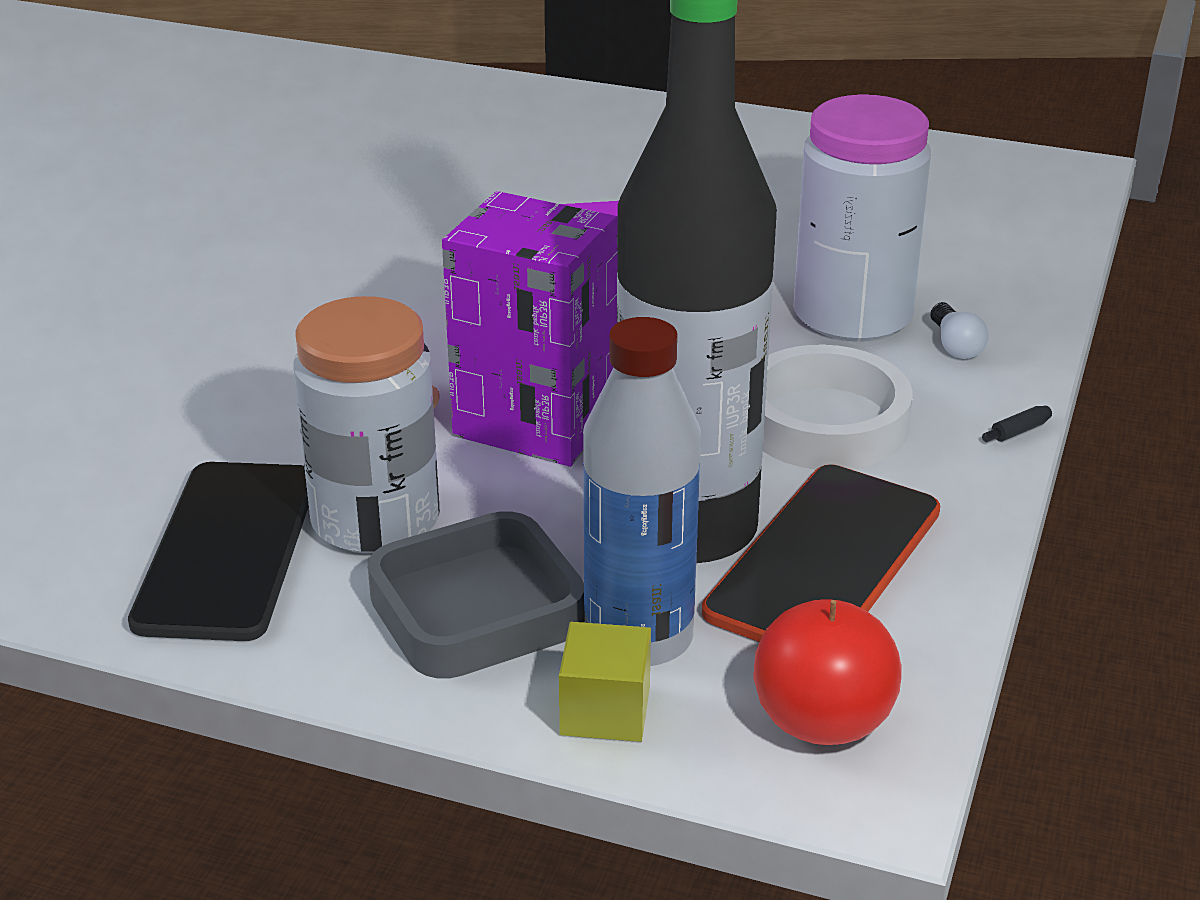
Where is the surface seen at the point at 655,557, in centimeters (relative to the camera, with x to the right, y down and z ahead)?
(2.6, 5.0, 85.1)

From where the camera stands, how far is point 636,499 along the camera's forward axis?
0.832 m

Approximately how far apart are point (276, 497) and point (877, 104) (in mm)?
427

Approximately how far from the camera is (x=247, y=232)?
1.257 metres

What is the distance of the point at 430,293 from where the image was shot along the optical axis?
118.8 centimetres

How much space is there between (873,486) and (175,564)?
1.217 ft

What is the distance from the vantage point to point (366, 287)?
1.194 meters

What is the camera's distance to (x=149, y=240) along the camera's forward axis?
4.093 ft

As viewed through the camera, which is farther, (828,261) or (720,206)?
(828,261)

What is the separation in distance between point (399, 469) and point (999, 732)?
3.776ft

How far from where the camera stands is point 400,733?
850 mm

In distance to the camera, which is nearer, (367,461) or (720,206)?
(720,206)

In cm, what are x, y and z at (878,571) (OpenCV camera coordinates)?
(14.1, 6.2, 93.6)

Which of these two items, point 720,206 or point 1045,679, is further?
point 1045,679

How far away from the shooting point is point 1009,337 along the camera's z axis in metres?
1.142

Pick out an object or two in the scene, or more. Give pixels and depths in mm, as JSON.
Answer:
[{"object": "jar", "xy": [861, 216], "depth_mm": 1083}]

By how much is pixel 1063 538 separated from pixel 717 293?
1430mm

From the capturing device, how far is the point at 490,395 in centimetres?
102.3
